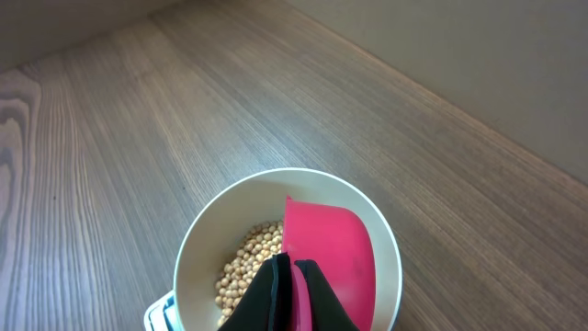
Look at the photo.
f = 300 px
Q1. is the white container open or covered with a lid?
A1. open, no lid

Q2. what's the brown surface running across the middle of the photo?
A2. a wooden tabletop

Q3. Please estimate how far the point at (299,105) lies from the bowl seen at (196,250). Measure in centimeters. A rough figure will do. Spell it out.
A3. twenty-nine centimetres

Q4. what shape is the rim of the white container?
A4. round

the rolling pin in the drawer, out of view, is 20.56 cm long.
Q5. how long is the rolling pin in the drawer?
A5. the rolling pin is 20.56 cm long.

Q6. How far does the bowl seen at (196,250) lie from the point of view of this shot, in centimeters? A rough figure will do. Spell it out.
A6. twenty-five centimetres

